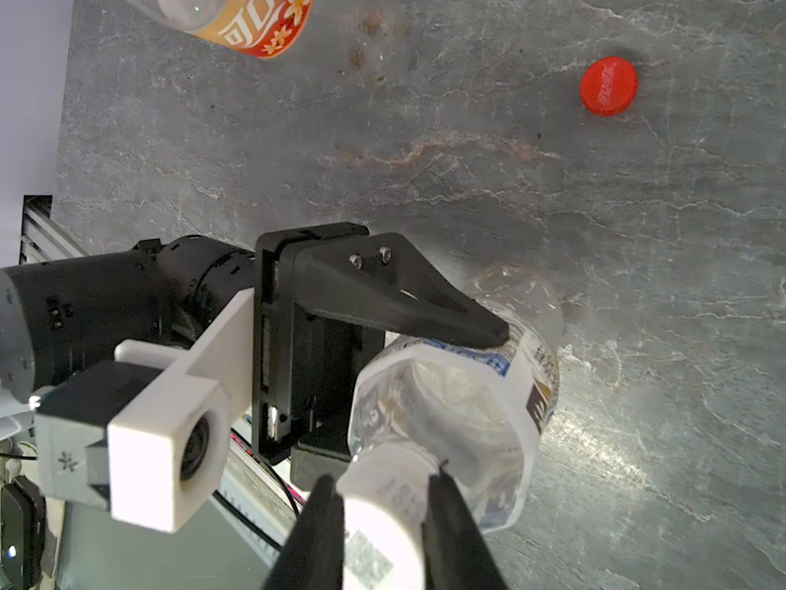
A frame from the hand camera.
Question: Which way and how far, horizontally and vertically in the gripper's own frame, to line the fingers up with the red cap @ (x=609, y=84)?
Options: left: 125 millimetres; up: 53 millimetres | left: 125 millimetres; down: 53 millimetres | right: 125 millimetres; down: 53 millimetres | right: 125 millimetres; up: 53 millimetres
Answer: right: 125 millimetres; up: 53 millimetres

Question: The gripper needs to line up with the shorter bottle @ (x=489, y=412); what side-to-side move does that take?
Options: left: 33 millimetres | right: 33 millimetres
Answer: right: 33 millimetres

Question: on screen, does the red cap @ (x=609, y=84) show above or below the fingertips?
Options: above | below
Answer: above

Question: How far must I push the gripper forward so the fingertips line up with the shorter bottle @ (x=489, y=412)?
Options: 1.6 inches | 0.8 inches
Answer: 1.6 inches

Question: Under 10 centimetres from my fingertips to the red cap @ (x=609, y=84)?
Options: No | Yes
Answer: No

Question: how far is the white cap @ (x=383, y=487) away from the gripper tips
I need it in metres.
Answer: 0.004 metres.

